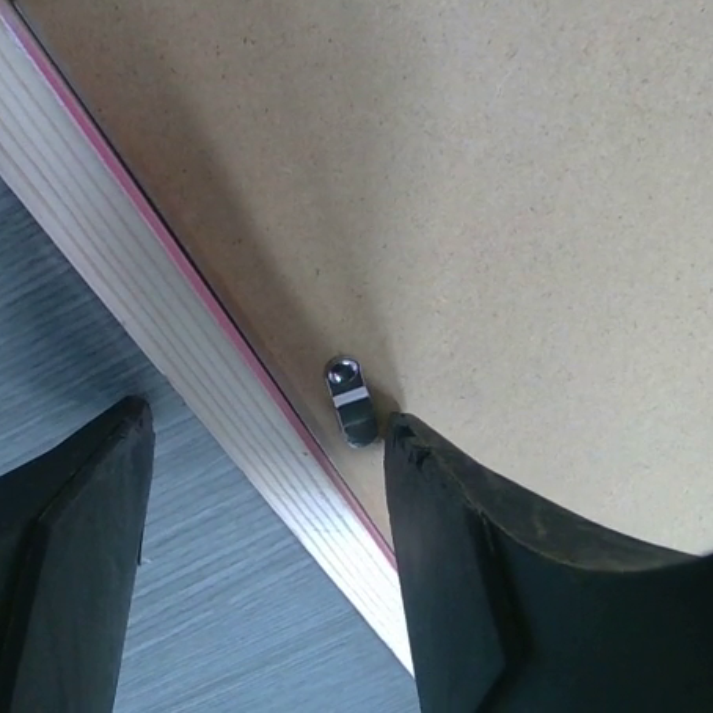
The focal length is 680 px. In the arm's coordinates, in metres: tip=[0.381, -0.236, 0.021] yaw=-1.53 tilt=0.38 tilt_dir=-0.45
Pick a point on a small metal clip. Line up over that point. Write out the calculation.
Small metal clip: at (346, 383)
Spot straight below the gripper: (265, 421)
Error right in the image ≈ 0.018 m
Error up in the image ≈ 0.007 m
Image right, in the arm's axes = (cos(yaw), sin(yaw)) = (cos(-1.53), sin(-1.53)) = (0.041, -0.999)
Image up, in the arm's axes = (-sin(yaw), cos(yaw)) = (0.999, 0.041)
Move = error right × image right + error up × image up = 0.018 × (0.041, -0.999) + 0.007 × (0.999, 0.041) = (0.008, -0.018) m
New position = tip + move = (0.381, -0.236) + (0.008, -0.018) = (0.389, -0.254) m
Length of the move = √(0.008² + (-0.018)²) = 0.01970 m
Lined up to begin with (within 0.02 m)? 0.01970 < 0.02, so yes
